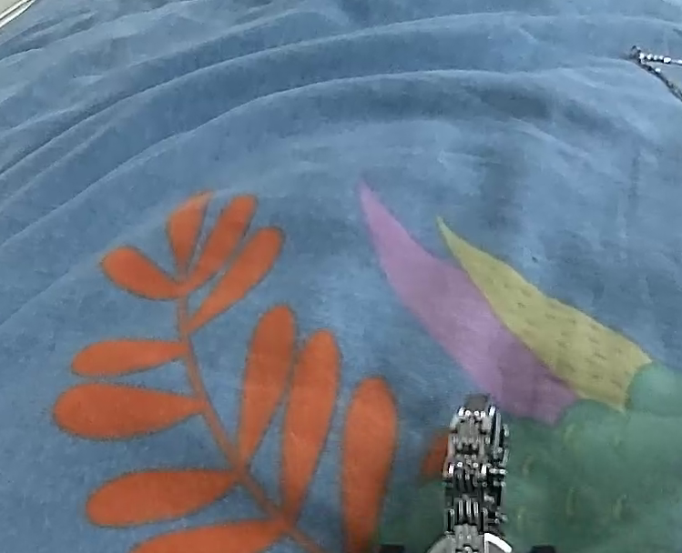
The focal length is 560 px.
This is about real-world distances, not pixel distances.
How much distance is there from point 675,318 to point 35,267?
19.8cm

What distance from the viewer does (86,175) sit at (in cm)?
19.9

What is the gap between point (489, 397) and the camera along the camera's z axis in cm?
12.3

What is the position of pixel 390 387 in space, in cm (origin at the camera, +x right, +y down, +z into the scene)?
(1.1, 2.6, 12.9)

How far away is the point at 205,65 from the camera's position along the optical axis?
239mm

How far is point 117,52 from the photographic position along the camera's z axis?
282 millimetres

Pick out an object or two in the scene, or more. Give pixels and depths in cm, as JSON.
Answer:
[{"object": "silver metal watch", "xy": [473, 532], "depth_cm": 10.2}]

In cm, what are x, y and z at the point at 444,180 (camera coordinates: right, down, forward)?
(3.1, -3.0, 16.9)

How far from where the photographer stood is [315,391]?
0.130 meters

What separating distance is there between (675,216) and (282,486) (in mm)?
143

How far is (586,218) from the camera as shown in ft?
0.516

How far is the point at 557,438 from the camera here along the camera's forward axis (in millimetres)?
117

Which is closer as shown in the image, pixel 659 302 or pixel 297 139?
pixel 659 302

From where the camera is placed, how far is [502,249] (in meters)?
0.151

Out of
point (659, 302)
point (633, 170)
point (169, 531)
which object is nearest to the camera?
point (169, 531)

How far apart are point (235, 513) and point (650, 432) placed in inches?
3.90

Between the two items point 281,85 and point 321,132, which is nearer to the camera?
point 321,132

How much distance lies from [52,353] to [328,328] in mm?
81
